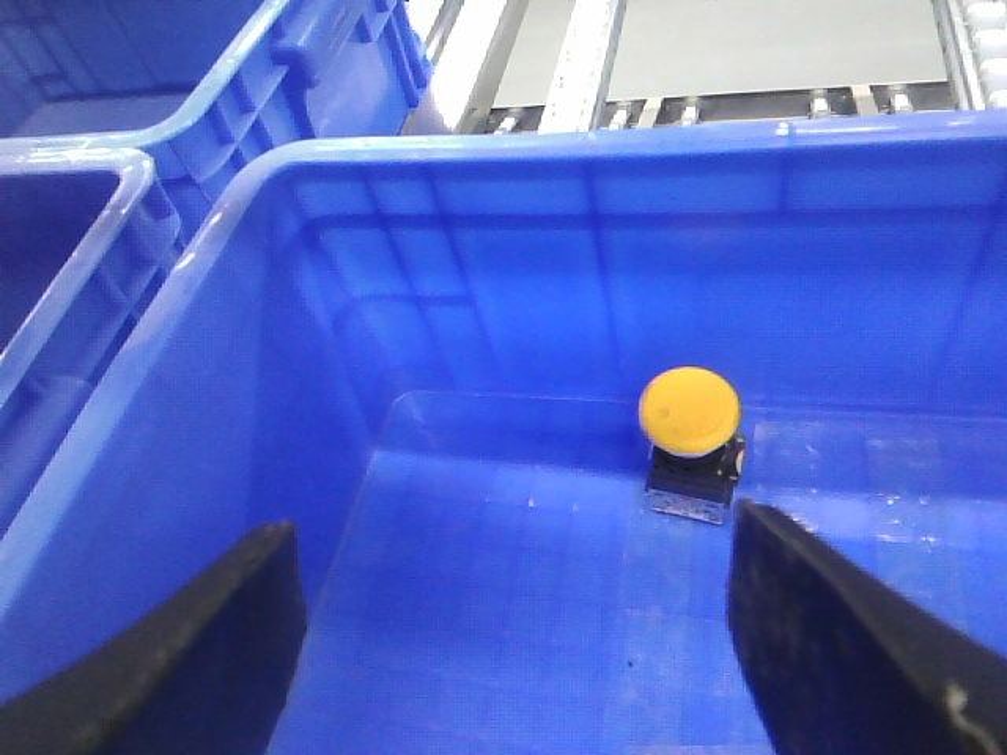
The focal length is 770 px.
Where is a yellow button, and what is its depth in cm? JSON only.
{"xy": [689, 408], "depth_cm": 29.1}
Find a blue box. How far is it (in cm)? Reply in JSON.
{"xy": [406, 338], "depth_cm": 38.4}
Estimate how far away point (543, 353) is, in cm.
37.0
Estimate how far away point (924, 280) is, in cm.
28.5
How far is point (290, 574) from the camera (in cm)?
11.1
